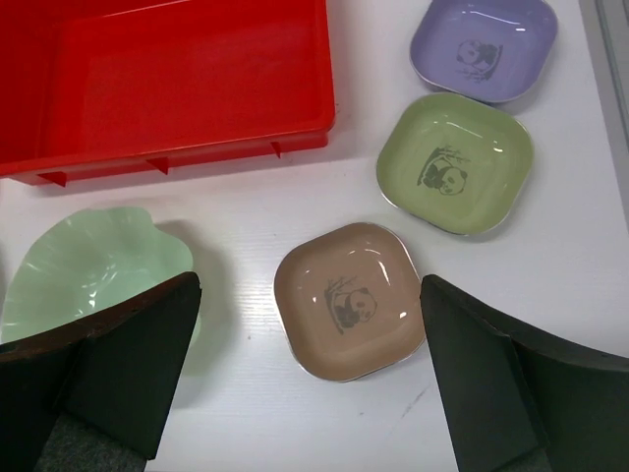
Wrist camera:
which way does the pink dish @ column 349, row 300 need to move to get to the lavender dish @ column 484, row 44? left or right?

Right

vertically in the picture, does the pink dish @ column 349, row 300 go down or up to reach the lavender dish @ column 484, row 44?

Up

